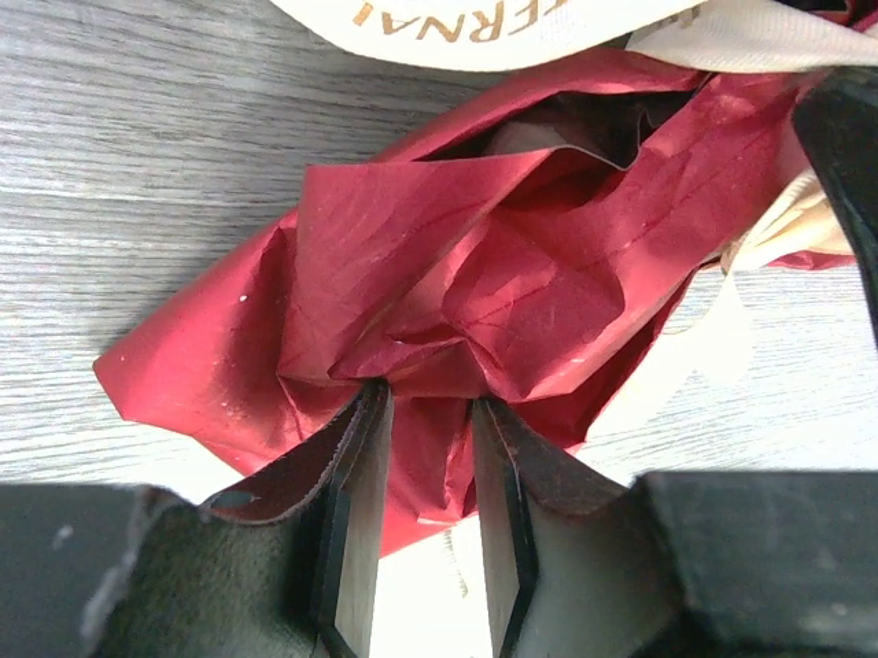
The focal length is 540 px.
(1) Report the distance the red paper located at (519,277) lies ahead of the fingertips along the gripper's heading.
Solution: Around 0.6 centimeters to go.
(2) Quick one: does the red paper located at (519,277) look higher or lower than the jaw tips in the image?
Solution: The red paper located at (519,277) is higher in the image.
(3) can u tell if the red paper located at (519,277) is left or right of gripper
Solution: Should be right.
